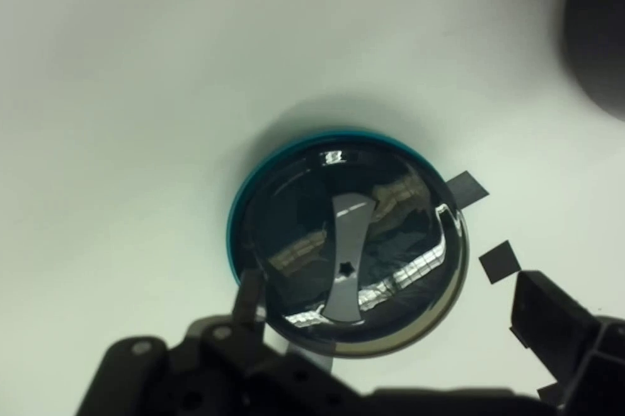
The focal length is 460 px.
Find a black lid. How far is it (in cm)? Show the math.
Position in the image: (296, 213)
Edge pixels: (281, 149), (419, 338)
Size in pixels = sqrt((419 - 281)^2 + (338 - 149)^2) = 234 px
Real size: about 12.3 cm
Depth = focal length * real size / size in pixels = 460 * 12.3 / 234 = 24.2 cm
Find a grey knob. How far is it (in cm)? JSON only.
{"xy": [350, 251], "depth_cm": 22.7}
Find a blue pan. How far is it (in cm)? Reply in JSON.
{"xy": [231, 241], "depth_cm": 23.0}
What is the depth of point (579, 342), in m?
0.12
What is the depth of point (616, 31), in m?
0.16
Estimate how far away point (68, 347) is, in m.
0.29
